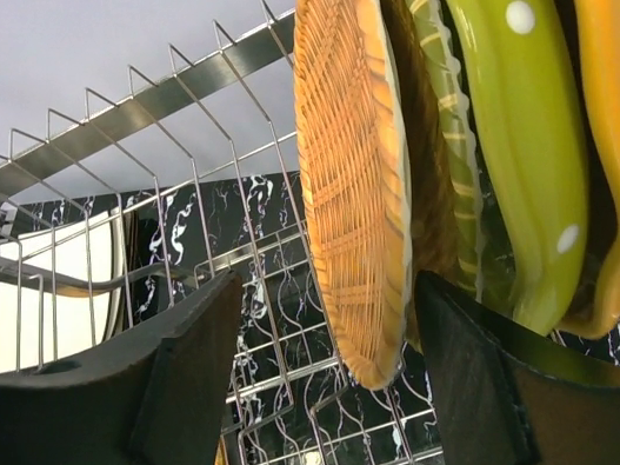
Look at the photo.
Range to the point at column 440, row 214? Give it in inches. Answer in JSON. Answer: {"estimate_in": 5.0}
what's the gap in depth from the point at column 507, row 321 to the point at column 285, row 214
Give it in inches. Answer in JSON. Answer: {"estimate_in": 22.3}
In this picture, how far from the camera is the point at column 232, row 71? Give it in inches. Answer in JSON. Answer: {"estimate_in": 11.3}
